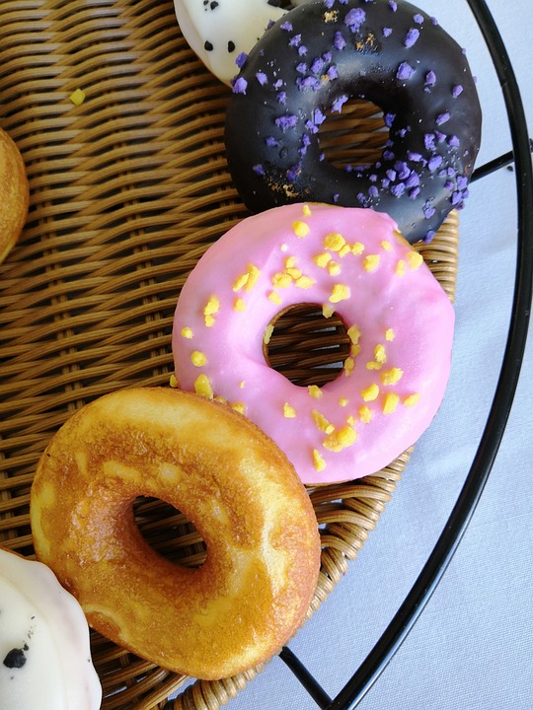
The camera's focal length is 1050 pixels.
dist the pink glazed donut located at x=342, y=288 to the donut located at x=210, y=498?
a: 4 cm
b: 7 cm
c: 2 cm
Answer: b
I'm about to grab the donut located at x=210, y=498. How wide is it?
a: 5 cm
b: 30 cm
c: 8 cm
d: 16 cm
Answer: c
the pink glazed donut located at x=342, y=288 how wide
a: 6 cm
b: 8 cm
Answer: b
